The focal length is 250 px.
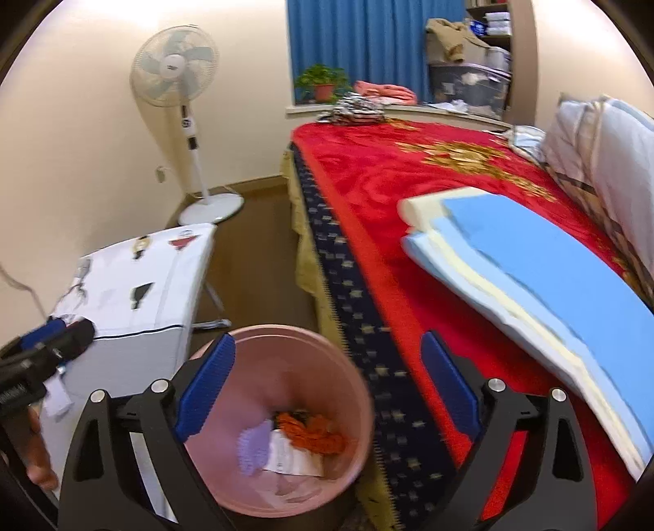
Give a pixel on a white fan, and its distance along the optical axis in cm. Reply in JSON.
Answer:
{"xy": [176, 78], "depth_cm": 74.1}

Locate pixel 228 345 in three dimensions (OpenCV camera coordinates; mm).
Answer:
(-43, 33, 100)

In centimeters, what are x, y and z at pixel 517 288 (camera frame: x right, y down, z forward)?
(13.8, 1.5, 14.4)

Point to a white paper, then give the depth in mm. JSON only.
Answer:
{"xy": [286, 456], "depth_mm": 378}

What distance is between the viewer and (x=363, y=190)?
0.346m

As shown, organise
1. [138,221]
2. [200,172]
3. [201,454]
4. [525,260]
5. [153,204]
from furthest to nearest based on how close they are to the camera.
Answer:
[200,172] > [153,204] > [138,221] > [201,454] > [525,260]

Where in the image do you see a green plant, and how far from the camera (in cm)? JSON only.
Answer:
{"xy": [323, 82], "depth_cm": 132.4}

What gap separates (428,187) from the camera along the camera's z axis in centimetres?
32.5

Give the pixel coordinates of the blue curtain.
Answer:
[368,49]

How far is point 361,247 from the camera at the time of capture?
0.842 ft

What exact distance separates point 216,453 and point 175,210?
1366 millimetres

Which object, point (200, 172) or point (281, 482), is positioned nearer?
point (281, 482)

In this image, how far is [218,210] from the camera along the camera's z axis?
4.136 feet

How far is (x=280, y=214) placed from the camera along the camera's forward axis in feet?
4.255

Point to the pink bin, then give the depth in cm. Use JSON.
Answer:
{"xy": [282, 413], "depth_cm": 42.8}

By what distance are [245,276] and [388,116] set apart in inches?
51.09

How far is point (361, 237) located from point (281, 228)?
38.55 inches

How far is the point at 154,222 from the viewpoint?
1011 millimetres

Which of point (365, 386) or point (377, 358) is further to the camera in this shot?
point (365, 386)

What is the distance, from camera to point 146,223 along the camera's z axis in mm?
935

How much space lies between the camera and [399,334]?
0.176 meters

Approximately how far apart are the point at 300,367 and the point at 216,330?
0.514m
